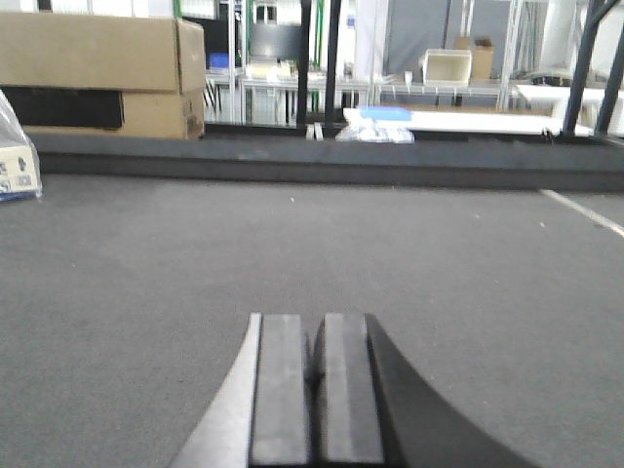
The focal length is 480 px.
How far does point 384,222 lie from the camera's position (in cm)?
73.1

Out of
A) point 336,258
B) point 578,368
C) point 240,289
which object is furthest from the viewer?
point 336,258

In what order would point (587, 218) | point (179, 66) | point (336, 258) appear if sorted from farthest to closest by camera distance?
point (179, 66), point (587, 218), point (336, 258)

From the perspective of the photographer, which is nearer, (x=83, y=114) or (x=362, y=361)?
(x=362, y=361)

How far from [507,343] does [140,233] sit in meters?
0.467

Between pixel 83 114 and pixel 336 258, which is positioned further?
pixel 83 114

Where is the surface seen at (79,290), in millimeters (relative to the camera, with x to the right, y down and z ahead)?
(-238, 74, 501)

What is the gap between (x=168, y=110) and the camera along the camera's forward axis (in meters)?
0.906

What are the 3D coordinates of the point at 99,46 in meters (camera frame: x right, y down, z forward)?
(-0.369, -0.303, 0.854)

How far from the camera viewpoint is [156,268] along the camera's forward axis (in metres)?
0.553

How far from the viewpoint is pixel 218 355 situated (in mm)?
406

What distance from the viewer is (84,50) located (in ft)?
2.805

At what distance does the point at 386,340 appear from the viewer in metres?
0.106

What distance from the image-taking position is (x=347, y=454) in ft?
0.250

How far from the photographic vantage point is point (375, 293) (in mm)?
519

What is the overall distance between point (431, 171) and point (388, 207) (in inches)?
6.50

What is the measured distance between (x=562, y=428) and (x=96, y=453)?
31.5 centimetres

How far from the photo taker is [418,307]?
0.495 m

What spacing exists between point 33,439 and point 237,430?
0.308 metres

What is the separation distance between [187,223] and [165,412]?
1.257 feet

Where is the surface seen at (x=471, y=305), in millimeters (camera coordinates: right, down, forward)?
(167, 91, 503)

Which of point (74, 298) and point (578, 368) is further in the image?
point (74, 298)

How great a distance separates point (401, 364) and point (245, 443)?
0.035 meters
